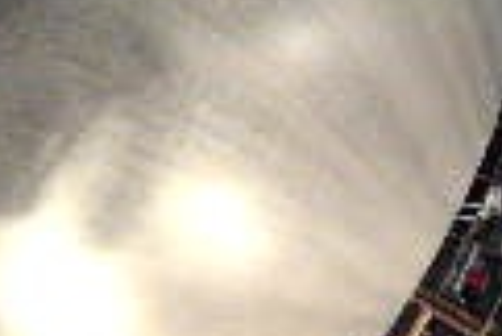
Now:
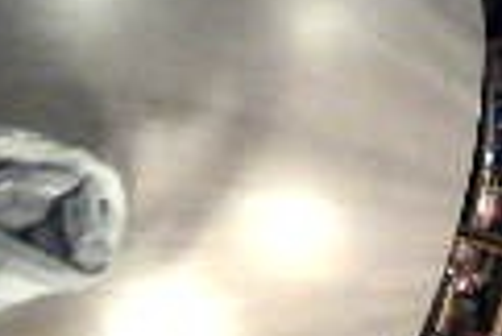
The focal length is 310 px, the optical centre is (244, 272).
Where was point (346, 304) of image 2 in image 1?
[345, 292]
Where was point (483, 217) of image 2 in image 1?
hidden
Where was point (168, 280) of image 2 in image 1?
[208, 192]
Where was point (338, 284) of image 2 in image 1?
[348, 267]
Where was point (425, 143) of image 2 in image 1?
[445, 163]
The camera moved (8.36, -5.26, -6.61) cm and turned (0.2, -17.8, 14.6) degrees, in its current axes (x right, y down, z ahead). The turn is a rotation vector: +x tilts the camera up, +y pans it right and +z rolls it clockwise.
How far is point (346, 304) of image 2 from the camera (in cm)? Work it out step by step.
In image 1: (345, 292)
Lens distortion: small
With the camera's turn undone = (345, 292) rotated by (-0.2, 17.8, -14.6) degrees = (469, 252)
Disparity in x = 469 - 346 = 123 px
Pixels from centre = 469 - 244 = 225 px
Depth = (focal length * move right - pixels from centre * move ahead) / disparity = (310 * 8.36 - 225 * (-6.61)) / 123 = (2591.6 - (-1487.25)) / 123 = 4078.85 / 123 = 33.2 cm
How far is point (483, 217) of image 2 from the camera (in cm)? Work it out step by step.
In image 1: hidden, so can't triangulate
Depth ≈ 145.5 cm
